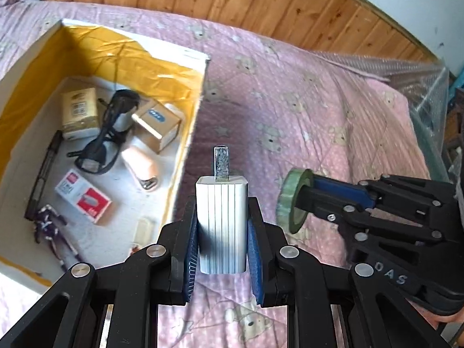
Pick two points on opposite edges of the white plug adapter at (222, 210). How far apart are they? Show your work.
True size ≈ 2.1 cm
Endpoints: (196, 210), (248, 210)
Size in pixels = 248 − 196 = 52 px
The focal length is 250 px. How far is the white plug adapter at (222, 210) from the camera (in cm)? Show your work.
Distance = focal length × true size ÷ size in pixels = 250 × 2.1 ÷ 52 = 10.1 cm
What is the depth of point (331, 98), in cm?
56.2
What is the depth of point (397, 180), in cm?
15.9
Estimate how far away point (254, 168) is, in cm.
38.4
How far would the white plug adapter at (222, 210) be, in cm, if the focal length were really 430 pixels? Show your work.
Distance = focal length × true size ÷ size in pixels = 430 × 2.1 ÷ 52 = 17.4 cm
